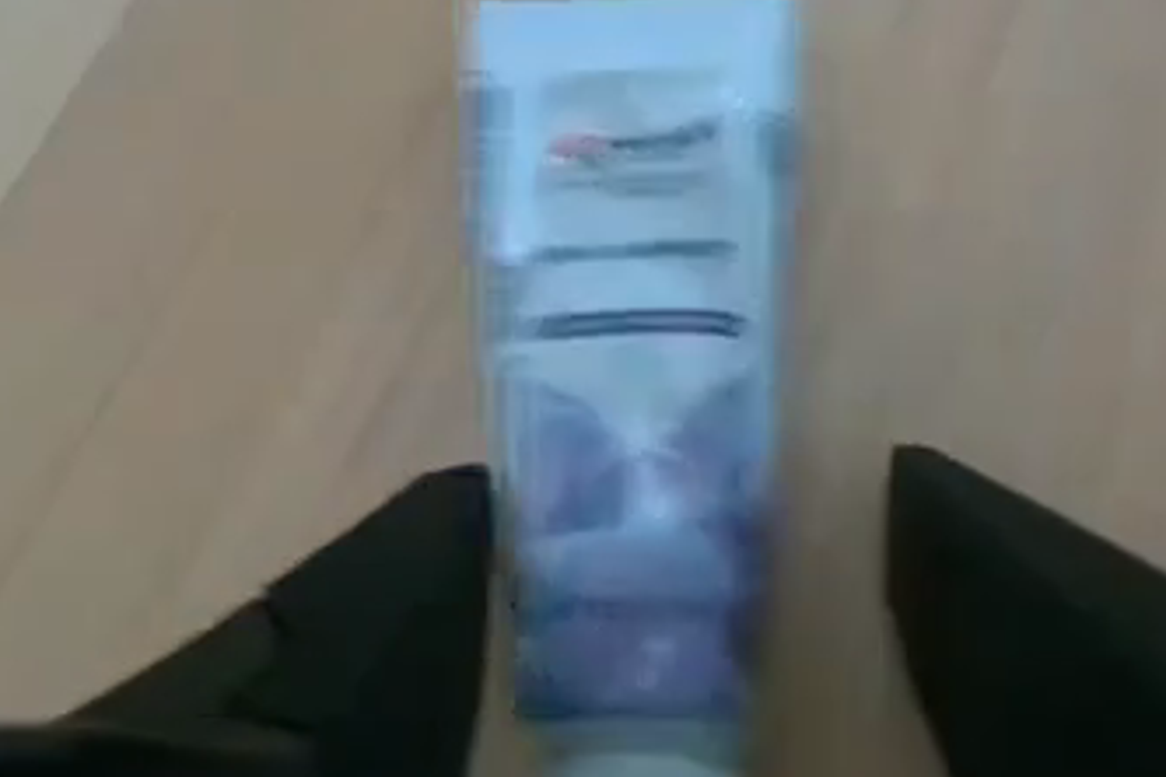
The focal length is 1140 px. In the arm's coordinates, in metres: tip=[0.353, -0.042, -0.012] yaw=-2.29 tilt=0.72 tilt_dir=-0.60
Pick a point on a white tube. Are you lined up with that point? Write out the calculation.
White tube: at (628, 316)
Going straight down, the gripper lands at: (685, 491)
Offset right in the picture: about -0.004 m
Offset up in the picture: about 0.011 m
Picture right, in the arm's axes = (cos(yaw), sin(yaw)) = (cos(-2.29), sin(-2.29)) = (-0.659, -0.752)
Picture up, in the arm's axes = (-sin(yaw), cos(yaw)) = (0.752, -0.659)
Move = offset right * picture right + offset up * picture up = -0.004 * (-0.659, -0.752) + 0.011 * (0.752, -0.659) = (0.011, -0.004) m
Goal = tip + move = (0.353, -0.042) + (0.011, -0.004) = (0.364, -0.046) m
Distance to move = sqrt(0.011^2 + (-0.004)^2) = 0.012 m
Lined up (within 0.02 m)? 0.012 < 0.02, so yes
